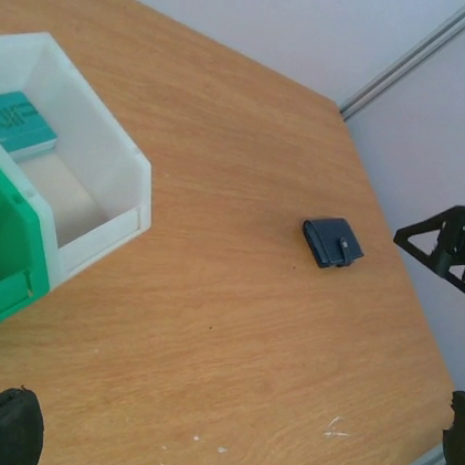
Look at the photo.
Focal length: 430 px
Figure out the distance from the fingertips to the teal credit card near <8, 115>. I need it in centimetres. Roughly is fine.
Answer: 37
